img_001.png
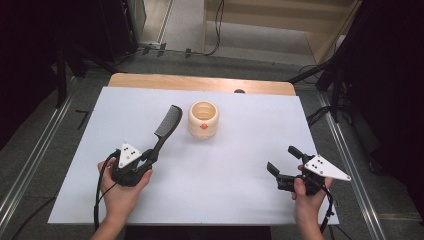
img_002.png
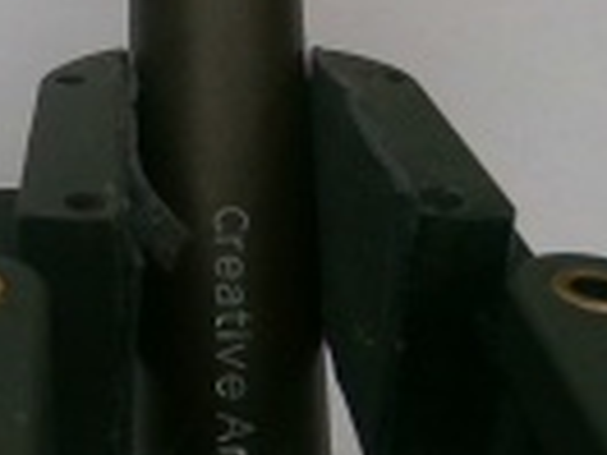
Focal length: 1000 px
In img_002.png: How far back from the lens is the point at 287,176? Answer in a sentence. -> The image puts the point at 287,176 at a depth of 9.2 cm.
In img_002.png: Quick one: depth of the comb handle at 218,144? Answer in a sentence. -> The camera's distance to the comb handle at 218,144 comes out to 9.0 cm.
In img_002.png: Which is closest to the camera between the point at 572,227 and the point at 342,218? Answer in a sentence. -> Of the point at 572,227 and the point at 342,218, the shallower in depth is the point at 342,218.
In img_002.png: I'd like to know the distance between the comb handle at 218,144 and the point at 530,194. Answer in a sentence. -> The segment joining the comb handle at 218,144 and the point at 530,194 has a length of 12.7 cm.
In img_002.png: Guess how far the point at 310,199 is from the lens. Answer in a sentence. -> The point at 310,199 sits 9.3 cm from the camera.
